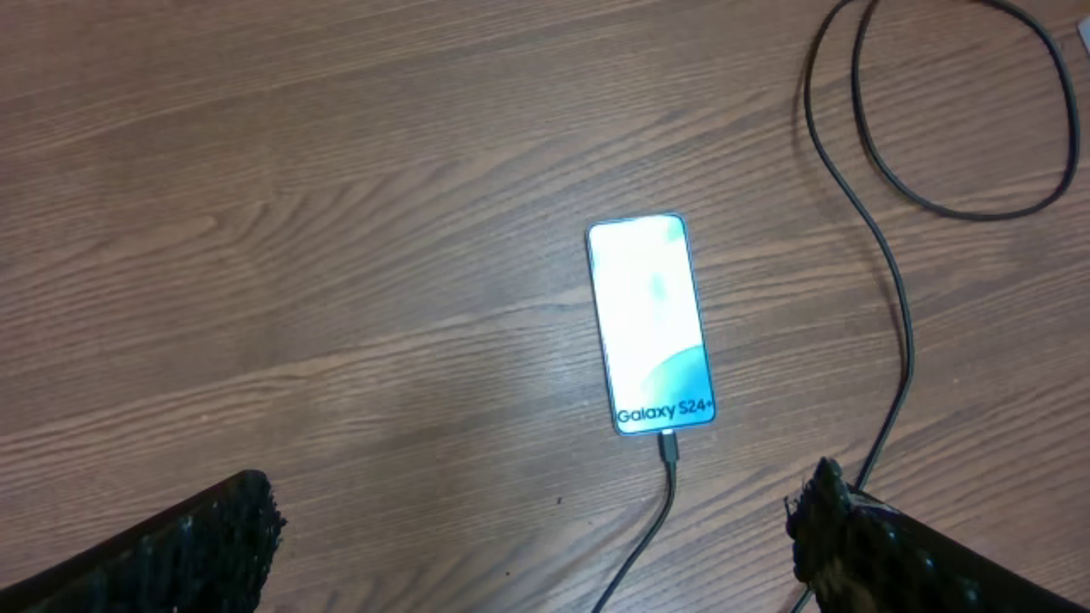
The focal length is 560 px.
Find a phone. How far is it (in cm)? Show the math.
Location: (641, 256)
Edges: (632, 218), (667, 428)
Apparent span = √((667 - 632)² + (428 - 218)²) = 213 px
Physical span ≈ 15.7 cm
Depth = focal length × physical span / apparent span = 560 × 15.7 / 213 = 41.3 cm
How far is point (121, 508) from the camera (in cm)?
37.9
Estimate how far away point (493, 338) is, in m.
0.41
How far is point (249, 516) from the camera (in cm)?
8.8
